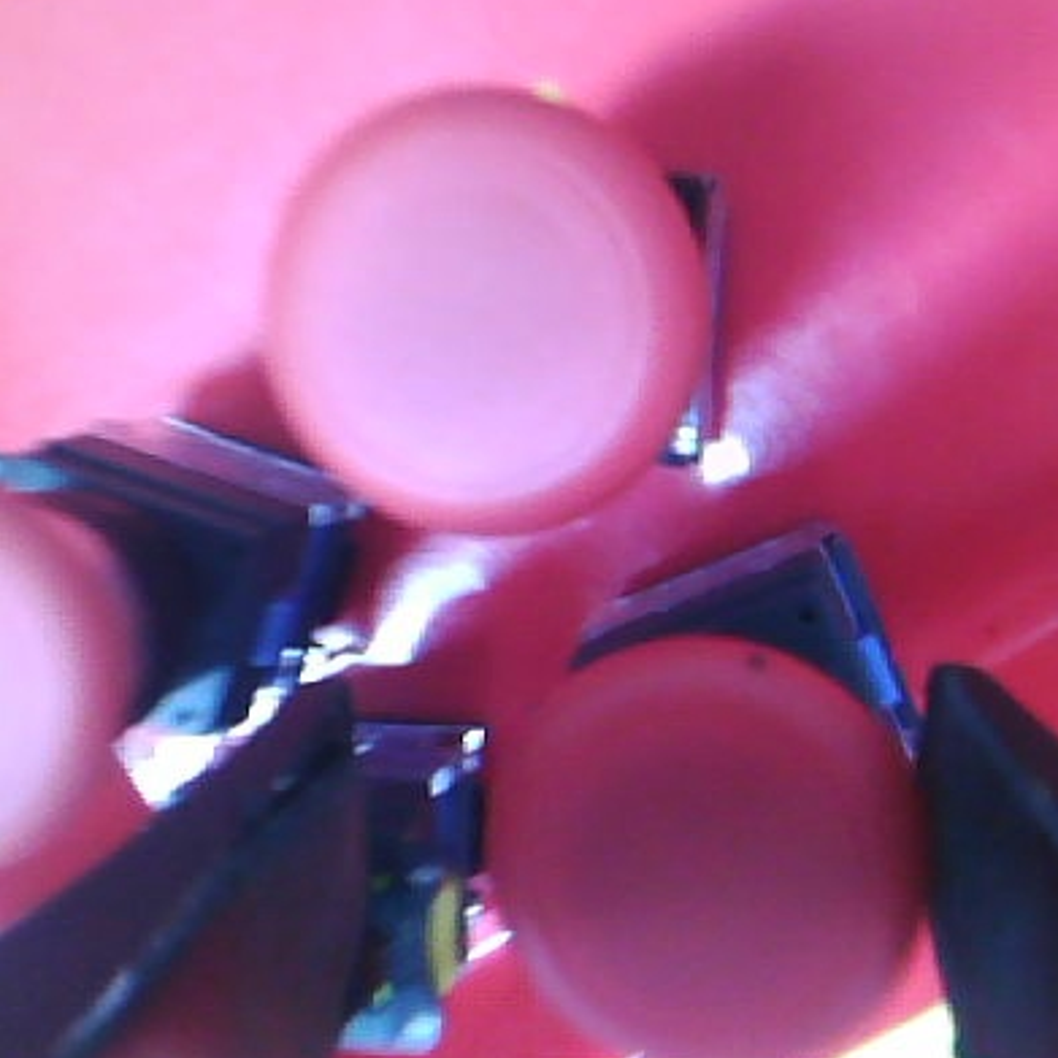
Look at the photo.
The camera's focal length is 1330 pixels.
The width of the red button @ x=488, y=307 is 3.8 cm.
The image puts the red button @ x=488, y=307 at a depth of 11.4 cm.
